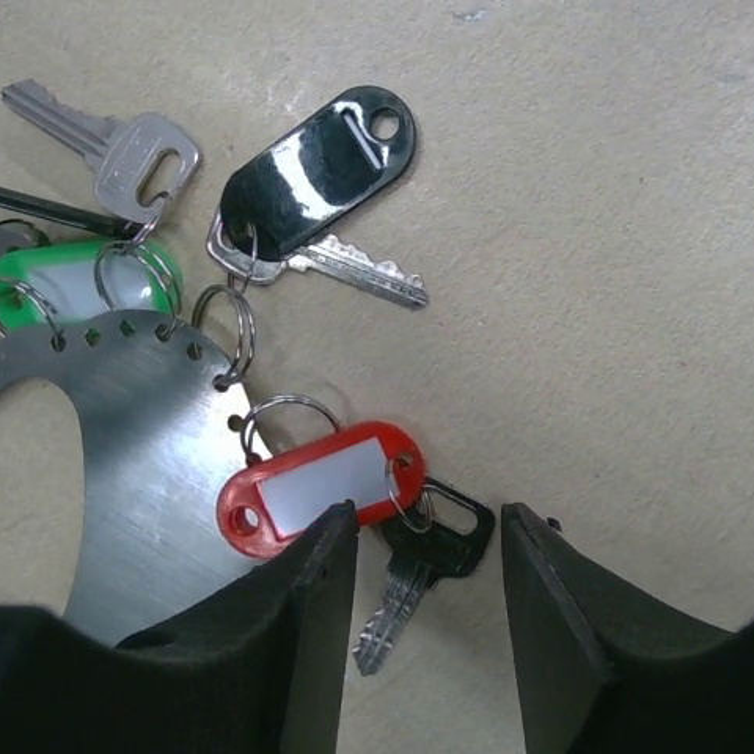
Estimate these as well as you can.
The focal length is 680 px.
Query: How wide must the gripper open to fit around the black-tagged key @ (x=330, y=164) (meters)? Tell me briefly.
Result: The true width of the black-tagged key @ (x=330, y=164) is 0.021 meters.
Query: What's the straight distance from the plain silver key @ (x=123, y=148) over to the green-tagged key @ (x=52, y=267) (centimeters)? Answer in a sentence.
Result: Measured point to point, the plain silver key @ (x=123, y=148) and the green-tagged key @ (x=52, y=267) are 3.3 centimeters apart.
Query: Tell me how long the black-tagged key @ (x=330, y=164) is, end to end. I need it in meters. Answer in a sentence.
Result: The object referred to as the black-tagged key @ (x=330, y=164) is roughly 0.050 meters long.
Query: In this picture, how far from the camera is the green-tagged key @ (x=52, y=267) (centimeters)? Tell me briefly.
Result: The green-tagged key @ (x=52, y=267) sits 16.2 centimeters from the camera.
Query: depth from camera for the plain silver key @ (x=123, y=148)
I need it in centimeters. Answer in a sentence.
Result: The plain silver key @ (x=123, y=148) appears at a camera distance of 15.9 centimeters.
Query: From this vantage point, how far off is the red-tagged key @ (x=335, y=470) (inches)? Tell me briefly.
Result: The depth of the red-tagged key @ (x=335, y=470) is 6.0 inches.
